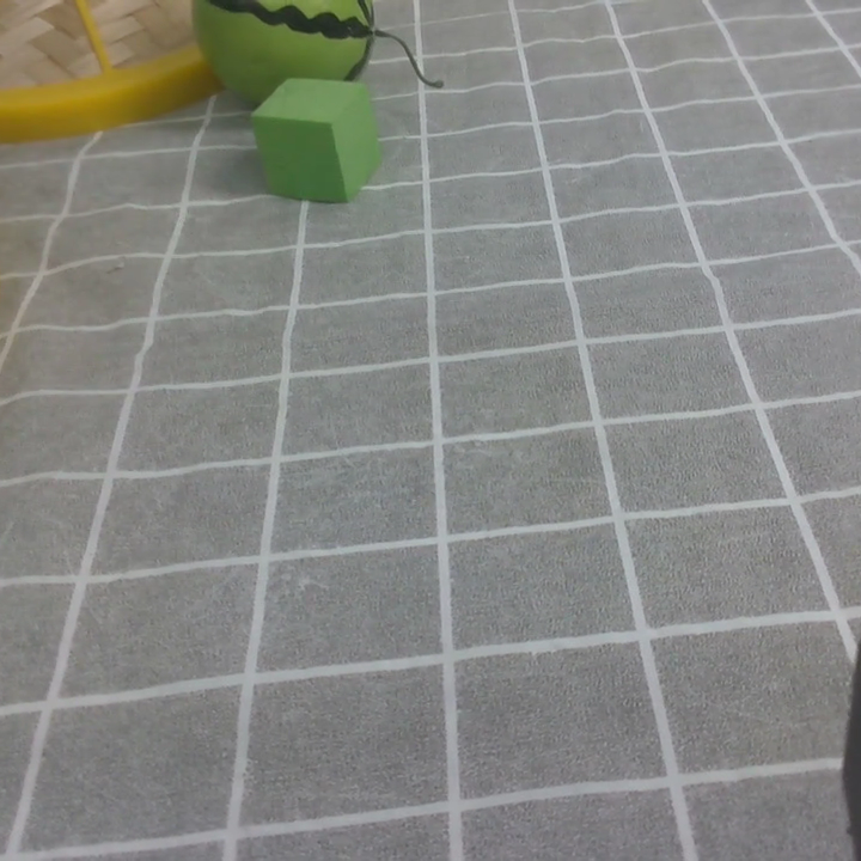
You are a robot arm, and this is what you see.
[request] Which vertical edge of the picture, right or left, is nearest to the toy watermelon? Format: JSON
[reply] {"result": "left"}
[request] Sliding the camera sideways to get the toy watermelon out of the shot quickest, which way should it move, left or right? Format: JSON
[reply] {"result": "right"}
